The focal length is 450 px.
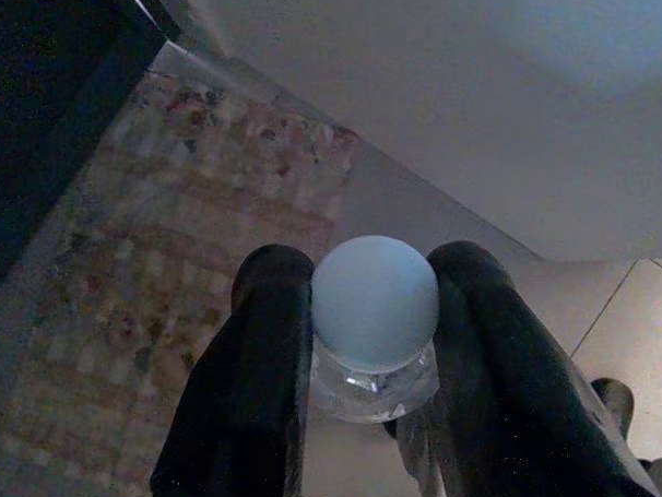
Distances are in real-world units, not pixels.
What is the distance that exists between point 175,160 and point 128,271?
18.5 cm

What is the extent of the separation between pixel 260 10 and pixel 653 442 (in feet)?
2.50

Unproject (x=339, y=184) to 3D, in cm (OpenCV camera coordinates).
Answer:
(1.2, -9.7, 66.3)

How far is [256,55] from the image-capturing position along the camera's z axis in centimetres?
61.3

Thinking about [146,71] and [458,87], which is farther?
[146,71]

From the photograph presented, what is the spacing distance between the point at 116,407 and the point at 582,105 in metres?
0.71

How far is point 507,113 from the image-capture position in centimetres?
32.8

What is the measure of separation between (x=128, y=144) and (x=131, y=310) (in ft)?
0.84

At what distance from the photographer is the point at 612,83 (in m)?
0.23

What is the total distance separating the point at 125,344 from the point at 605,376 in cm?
71.0

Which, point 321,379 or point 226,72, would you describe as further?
point 226,72

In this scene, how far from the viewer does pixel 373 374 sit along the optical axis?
9.0 cm

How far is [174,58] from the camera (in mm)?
689

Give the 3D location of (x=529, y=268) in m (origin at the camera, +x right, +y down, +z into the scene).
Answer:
(0.287, 0.028, 0.634)

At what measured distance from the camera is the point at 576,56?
0.23 meters

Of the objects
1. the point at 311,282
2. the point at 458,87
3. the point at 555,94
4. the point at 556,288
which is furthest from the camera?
the point at 556,288

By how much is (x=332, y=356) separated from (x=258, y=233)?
592mm

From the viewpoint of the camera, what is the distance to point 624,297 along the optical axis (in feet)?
2.05

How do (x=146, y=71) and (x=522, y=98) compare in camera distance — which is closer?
(x=522, y=98)

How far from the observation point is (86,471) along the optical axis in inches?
26.29

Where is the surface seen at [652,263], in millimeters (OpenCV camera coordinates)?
(463, 22, 622)

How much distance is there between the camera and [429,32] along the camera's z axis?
0.29 meters

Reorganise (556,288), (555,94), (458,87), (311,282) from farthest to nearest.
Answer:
(556,288)
(458,87)
(555,94)
(311,282)
